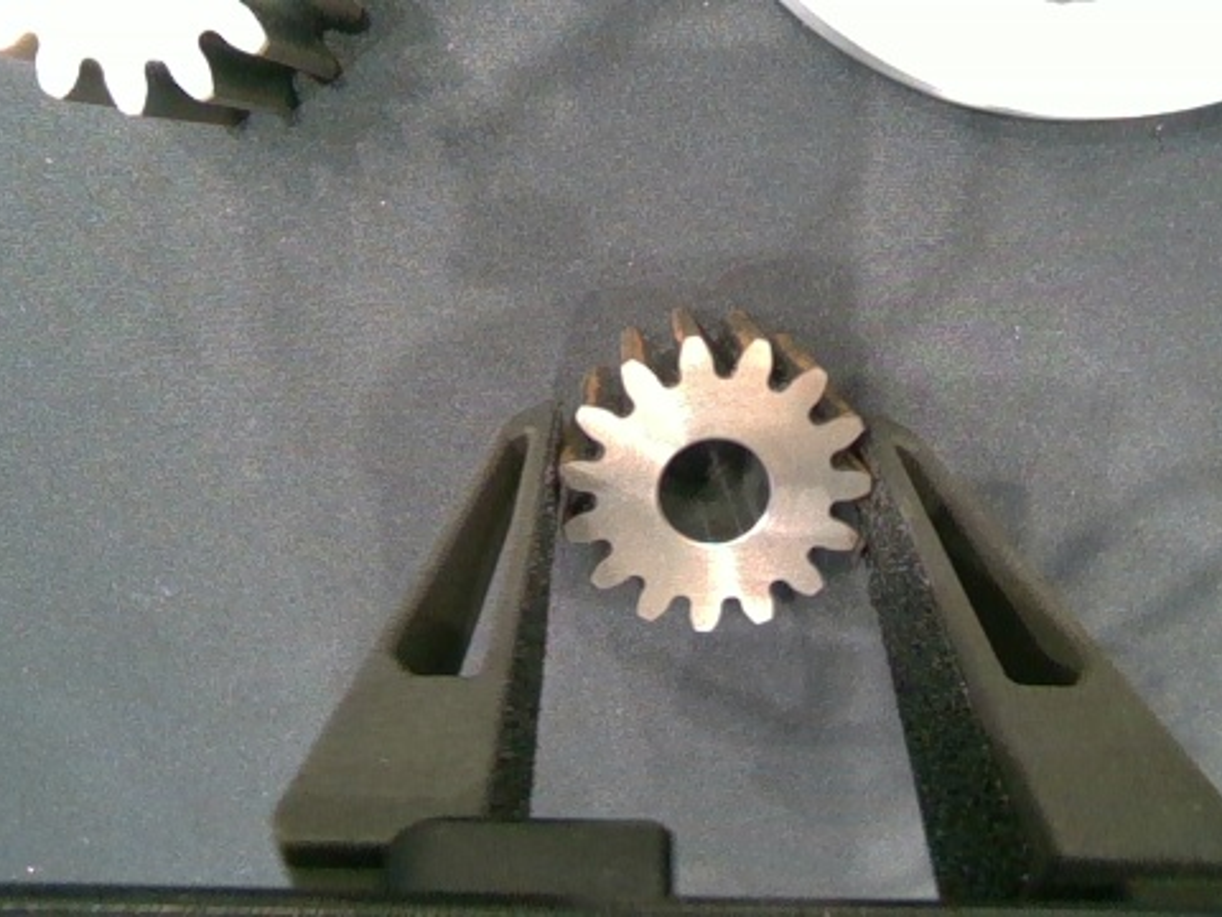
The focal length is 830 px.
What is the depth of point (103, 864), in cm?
15.7
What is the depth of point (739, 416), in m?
0.113
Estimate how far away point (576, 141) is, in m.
0.118
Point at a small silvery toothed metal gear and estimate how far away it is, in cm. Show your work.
Pixel: (714, 469)
Edges: (621, 582), (806, 358)
Size in the image = √((806 - 621)² + (582 - 358)²) = 291 px
True size ≈ 4.1 cm
Depth = focal length × true size / size in the image = 830 × 4.1 / 291 = 11.7 cm
